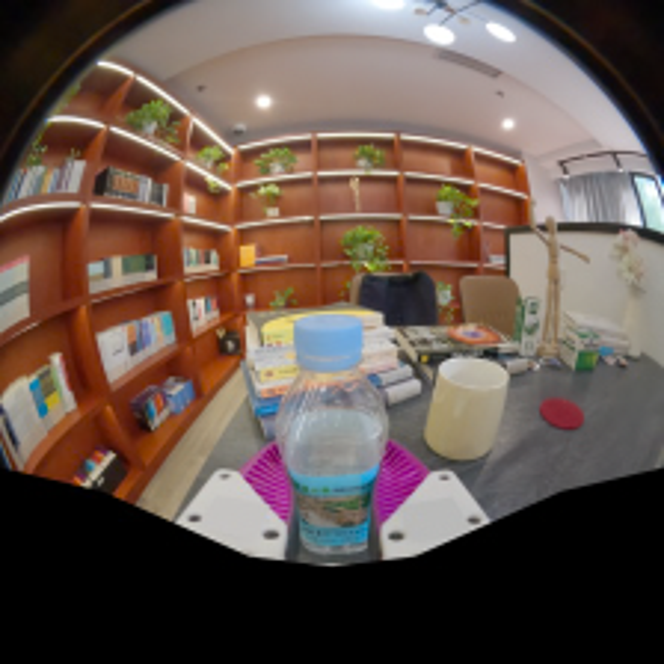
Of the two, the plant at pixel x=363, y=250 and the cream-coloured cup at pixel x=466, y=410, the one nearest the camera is the cream-coloured cup.
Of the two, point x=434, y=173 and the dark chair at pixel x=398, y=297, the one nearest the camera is the dark chair at pixel x=398, y=297.
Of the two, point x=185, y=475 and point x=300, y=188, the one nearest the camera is point x=185, y=475.
